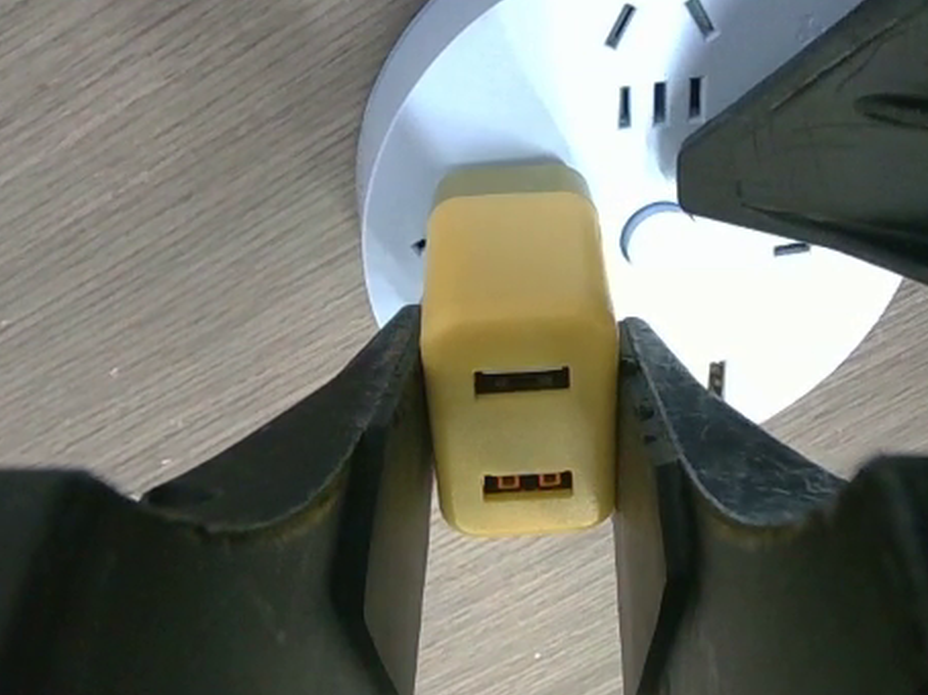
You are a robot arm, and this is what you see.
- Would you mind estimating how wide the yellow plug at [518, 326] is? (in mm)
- 25 millimeters
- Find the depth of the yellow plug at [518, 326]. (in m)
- 0.112 meters
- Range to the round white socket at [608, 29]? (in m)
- 0.142 meters
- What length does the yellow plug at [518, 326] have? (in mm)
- 56 millimeters
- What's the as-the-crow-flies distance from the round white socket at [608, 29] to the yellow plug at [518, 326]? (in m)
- 0.055 meters
